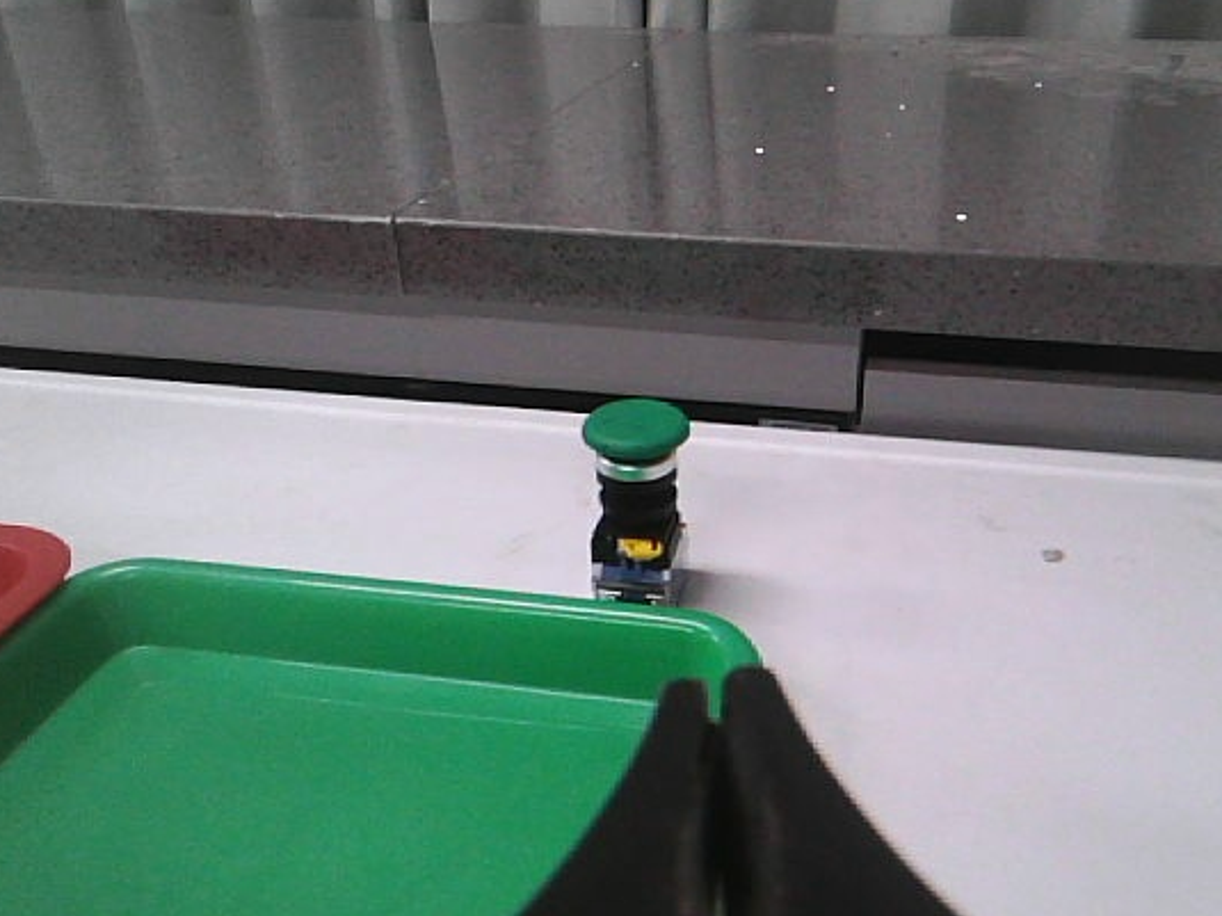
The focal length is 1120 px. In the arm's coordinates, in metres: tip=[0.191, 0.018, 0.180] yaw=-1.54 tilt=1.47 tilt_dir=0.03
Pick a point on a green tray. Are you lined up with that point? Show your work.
Green tray: pixel (282, 793)
Spot straight below the gripper: below the picture
Gap right in the picture ≈ -0.133 m
Gap up in the picture ≈ 0.171 m
Picture right, in the arm's axes = (cos(yaw), sin(yaw)) = (cos(-1.54), sin(-1.54)) = (0.031, -1.000)
Picture up, in the arm's axes = (-sin(yaw), cos(yaw)) = (1.000, 0.031)
Move = gap right * picture right + gap up * picture up = -0.133 * (0.031, -1.000) + 0.171 * (1.000, 0.031) = (0.167, 0.138) m
Goal = tip + move = (0.191, 0.018) + (0.167, 0.138) = (0.358, 0.156) m
Length of the move = sqrt(0.167^2 + 0.138^2) = 0.217 m
Lined up (within 0.02 m)? 0.217 >= 0.02, so no
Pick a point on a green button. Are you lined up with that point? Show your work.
Green button: pixel (636, 432)
Spot straight below the gripper: below the picture
Gap right in the picture ≈ -0.029 m
Gap up in the picture ≈ 0.263 m
Picture right, in the arm's axes = (cos(yaw), sin(yaw)) = (cos(-1.54), sin(-1.54)) = (0.031, -1.000)
Picture up, in the arm's axes = (-sin(yaw), cos(yaw)) = (1.000, 0.031)
Move = gap right * picture right + gap up * picture up = -0.029 * (0.031, -1.000) + 0.263 * (1.000, 0.031) = (0.262, 0.037) m
Goal = tip + move = (0.191, 0.018) + (0.262, 0.037) = (0.453, 0.055) m
Length of the move = sqrt(0.262^2 + 0.037^2) = 0.265 m
Lined up (within 0.02 m)? 0.265 >= 0.02, so no
